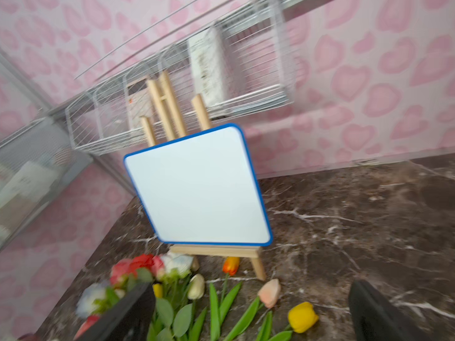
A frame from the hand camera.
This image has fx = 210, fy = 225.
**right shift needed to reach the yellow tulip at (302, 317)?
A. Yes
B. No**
A

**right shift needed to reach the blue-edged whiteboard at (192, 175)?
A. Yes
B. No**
B

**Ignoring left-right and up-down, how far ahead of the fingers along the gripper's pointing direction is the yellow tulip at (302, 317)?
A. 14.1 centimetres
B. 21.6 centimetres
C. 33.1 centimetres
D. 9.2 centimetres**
A

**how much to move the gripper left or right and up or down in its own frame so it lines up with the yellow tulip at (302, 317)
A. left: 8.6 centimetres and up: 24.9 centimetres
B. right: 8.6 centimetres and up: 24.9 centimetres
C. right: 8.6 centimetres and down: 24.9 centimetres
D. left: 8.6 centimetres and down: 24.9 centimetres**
C

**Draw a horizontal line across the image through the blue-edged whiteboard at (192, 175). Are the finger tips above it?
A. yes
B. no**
B

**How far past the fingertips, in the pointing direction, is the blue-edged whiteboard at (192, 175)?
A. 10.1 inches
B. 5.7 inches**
A

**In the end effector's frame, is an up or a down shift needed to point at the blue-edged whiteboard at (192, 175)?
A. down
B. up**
A

